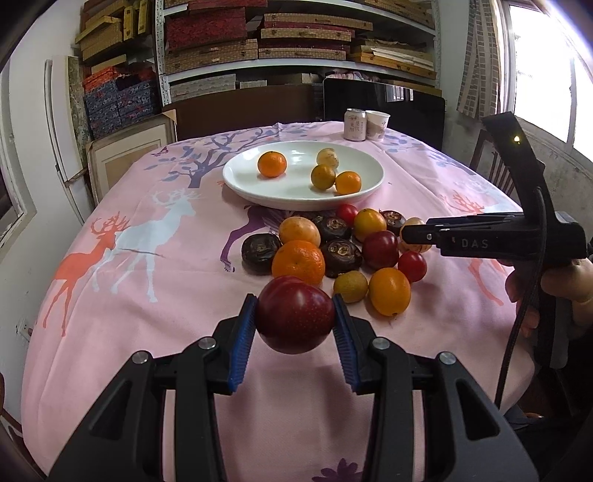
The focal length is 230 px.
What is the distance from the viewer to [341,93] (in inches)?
42.65

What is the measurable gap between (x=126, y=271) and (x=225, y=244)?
12.4 centimetres

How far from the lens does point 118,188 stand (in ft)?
1.294

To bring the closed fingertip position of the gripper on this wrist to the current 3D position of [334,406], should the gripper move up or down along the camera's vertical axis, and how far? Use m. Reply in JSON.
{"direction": "down", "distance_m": 0.064}

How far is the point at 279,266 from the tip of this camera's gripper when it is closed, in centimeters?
5.6

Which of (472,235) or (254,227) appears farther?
(254,227)

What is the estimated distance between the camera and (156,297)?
7.31 inches

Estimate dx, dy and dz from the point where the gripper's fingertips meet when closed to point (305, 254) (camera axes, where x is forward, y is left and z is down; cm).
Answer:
(5.2, -1.0, -2.7)

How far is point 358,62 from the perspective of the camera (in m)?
1.048

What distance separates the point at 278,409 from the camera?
0.371ft

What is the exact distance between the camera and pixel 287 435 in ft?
0.322

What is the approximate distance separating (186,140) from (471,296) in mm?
809

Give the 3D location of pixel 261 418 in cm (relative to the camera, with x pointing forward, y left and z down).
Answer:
(10.9, 2.0, 10.6)

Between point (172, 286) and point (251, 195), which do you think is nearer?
point (172, 286)

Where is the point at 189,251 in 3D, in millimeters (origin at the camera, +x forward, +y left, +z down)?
(239, 117, 8)

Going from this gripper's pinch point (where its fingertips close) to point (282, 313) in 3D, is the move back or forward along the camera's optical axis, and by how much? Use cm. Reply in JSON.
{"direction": "back", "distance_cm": 3.6}

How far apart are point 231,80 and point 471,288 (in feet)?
4.671

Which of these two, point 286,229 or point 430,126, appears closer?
point 286,229

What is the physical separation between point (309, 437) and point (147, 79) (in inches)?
65.54

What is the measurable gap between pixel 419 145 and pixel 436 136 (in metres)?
1.147

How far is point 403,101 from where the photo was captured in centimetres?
114.5

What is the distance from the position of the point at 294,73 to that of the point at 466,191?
1275 millimetres

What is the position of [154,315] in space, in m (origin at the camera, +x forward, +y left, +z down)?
(0.170, 0.124, 0.064)

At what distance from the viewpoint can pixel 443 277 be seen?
0.648ft

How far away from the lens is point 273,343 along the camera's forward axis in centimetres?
9.8

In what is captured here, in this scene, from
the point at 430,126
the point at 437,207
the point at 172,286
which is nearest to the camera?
the point at 172,286

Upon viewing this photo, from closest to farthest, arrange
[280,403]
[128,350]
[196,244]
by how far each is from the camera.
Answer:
[280,403], [128,350], [196,244]
